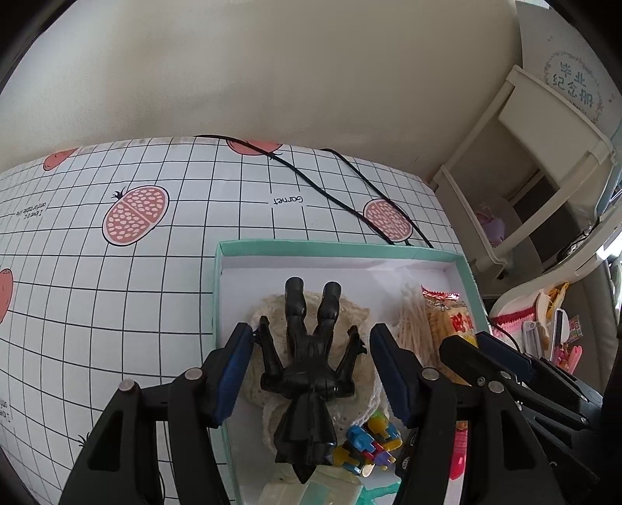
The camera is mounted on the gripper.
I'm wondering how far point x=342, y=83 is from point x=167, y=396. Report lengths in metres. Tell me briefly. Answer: Roughly 0.378 m in a straight line.
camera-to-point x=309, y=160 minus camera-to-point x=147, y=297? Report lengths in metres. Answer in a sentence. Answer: Depth difference is 0.124 m.
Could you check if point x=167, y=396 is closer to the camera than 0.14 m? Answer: yes
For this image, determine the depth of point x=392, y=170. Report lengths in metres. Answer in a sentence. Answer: The camera is 0.316 m from point x=392, y=170.
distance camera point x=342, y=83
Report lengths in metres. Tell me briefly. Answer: Roughly 0.263 m from the viewpoint.
